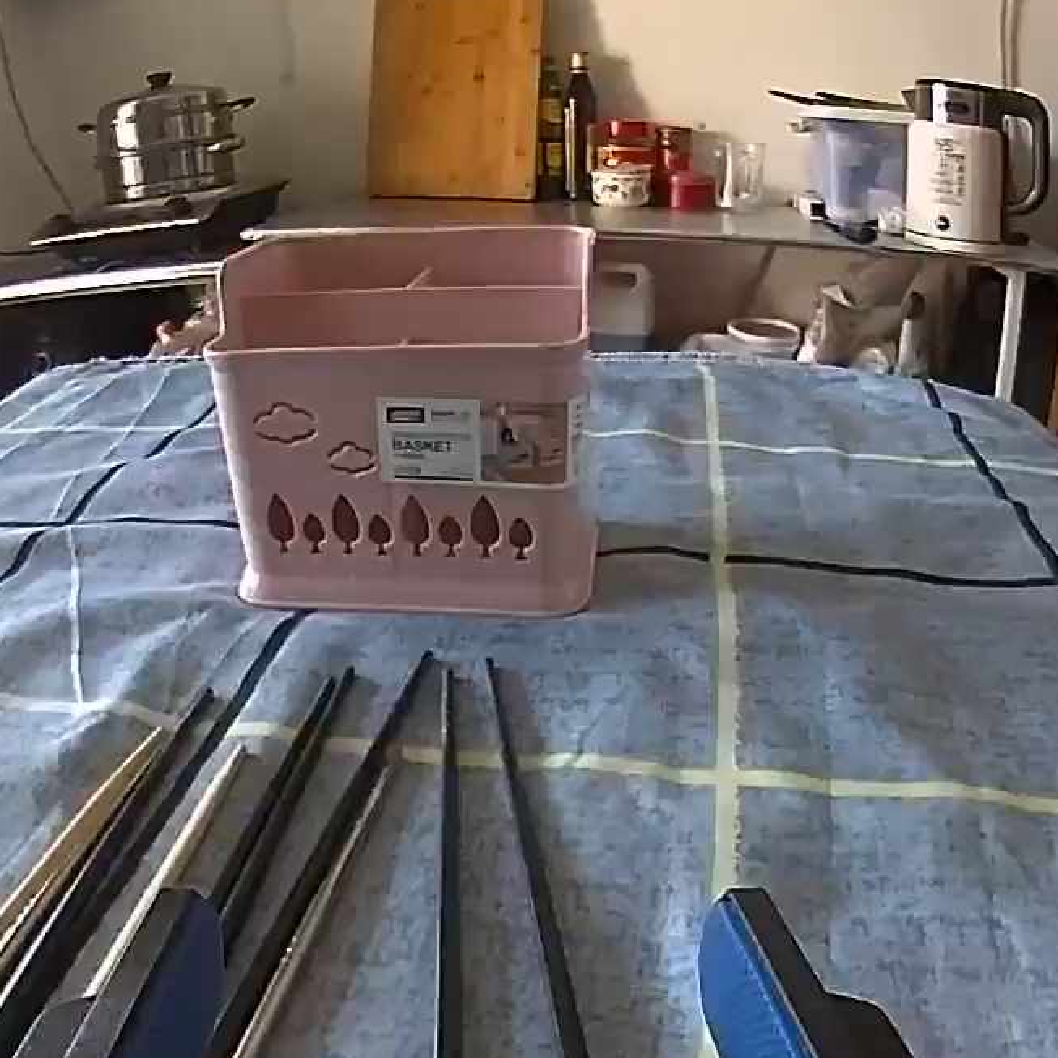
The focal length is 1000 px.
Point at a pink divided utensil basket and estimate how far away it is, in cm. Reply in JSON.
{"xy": [401, 379], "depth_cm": 35.6}
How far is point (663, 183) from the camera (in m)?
1.51
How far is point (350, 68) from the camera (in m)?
1.60
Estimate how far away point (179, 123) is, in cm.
141.7
